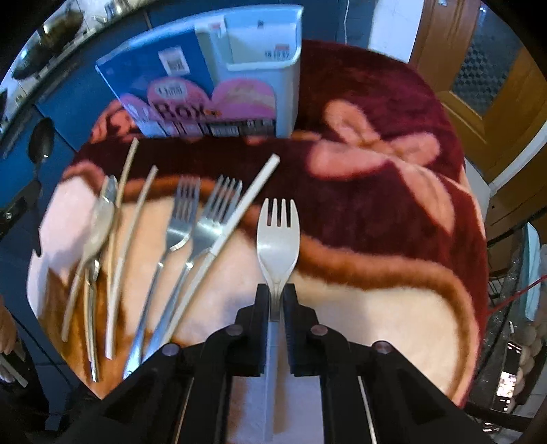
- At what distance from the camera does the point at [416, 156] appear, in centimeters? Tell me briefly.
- The point at [416, 156] has a depth from the camera of 17.4 centimeters.
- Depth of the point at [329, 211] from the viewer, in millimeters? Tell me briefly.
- Relative to the camera, the point at [329, 211] sits at a depth of 142 millimeters.
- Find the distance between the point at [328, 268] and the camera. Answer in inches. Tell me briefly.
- The point at [328, 268] sits 5.1 inches from the camera.
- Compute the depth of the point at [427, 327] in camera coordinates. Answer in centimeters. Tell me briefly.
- The camera is separated from the point at [427, 327] by 10.8 centimeters.
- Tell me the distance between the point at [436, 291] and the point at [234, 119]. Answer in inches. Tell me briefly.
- The point at [436, 291] and the point at [234, 119] are 8.3 inches apart.
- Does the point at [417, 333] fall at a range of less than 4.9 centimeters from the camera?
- no
